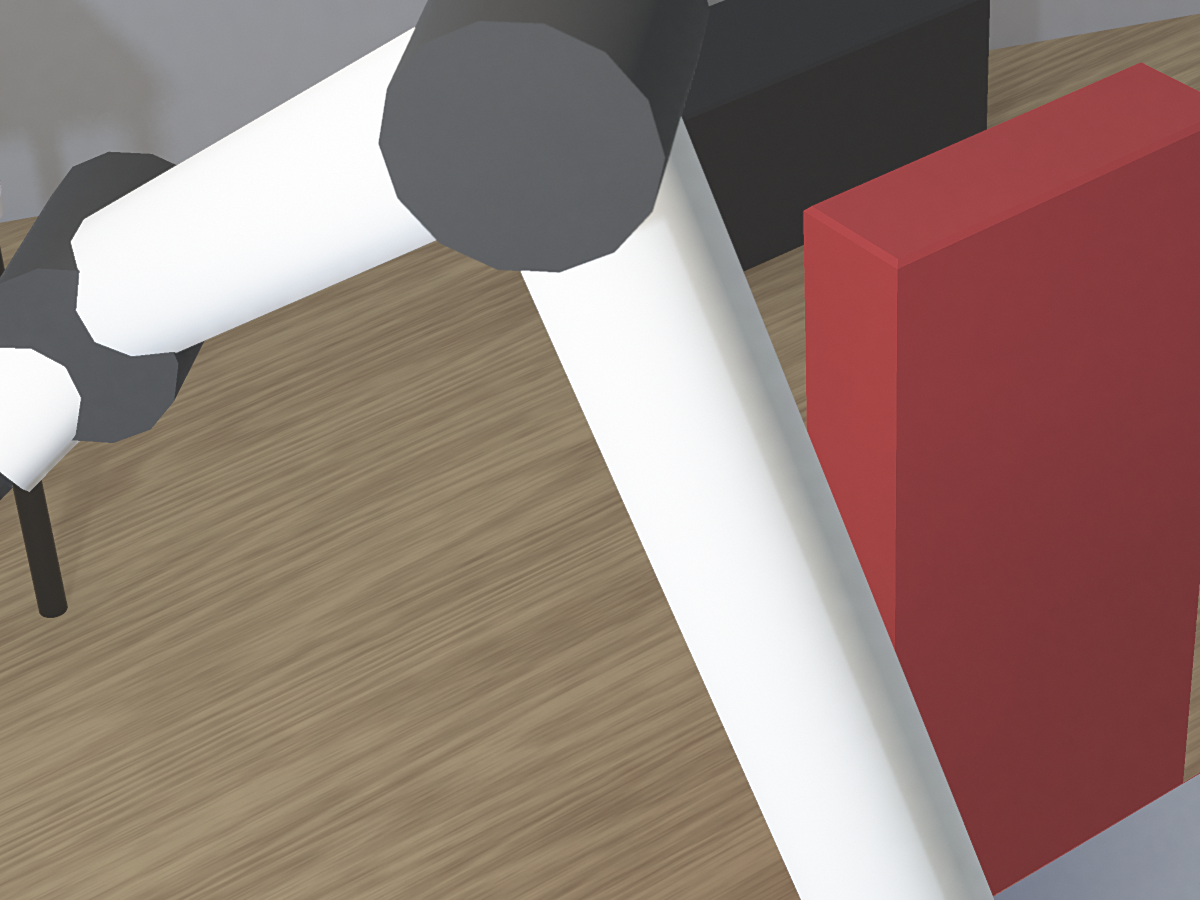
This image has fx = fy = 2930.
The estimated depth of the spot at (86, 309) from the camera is 3.2 ft.
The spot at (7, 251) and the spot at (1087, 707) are 5.3 ft apart.
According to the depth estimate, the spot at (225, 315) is 3.1 ft from the camera.
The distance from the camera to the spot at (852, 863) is 2.8 ft.
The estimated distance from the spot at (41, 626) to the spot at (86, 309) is 6.2 ft.
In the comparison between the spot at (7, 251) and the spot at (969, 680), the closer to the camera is the spot at (969, 680).
